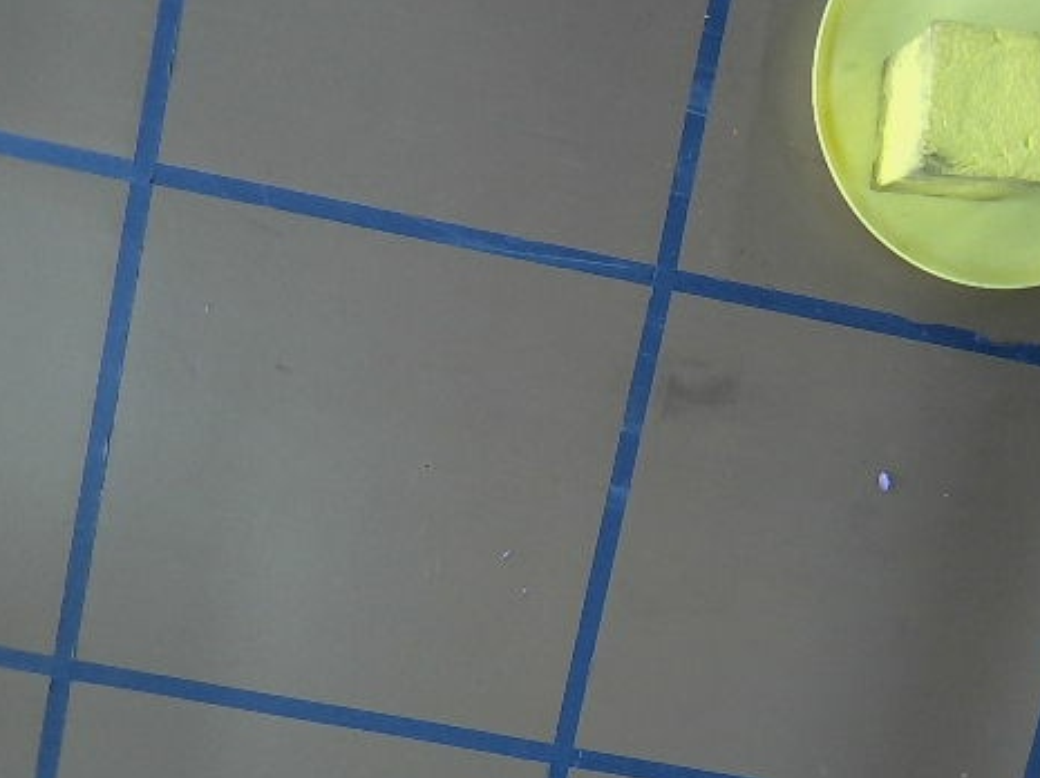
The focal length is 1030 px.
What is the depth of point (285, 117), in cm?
47.2
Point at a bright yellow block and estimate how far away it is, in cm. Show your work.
Pixel: (971, 90)
Edge pixels: (963, 197), (977, 26)
Apparent span = √((977 - 963)² + (197 - 26)²) = 172 px
Physical span ≈ 7.1 cm
Distance = focal length · physical span / apparent span = 1030 · 7.1 / 172 = 42.5 cm
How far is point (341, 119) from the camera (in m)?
0.47
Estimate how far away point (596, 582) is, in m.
0.50
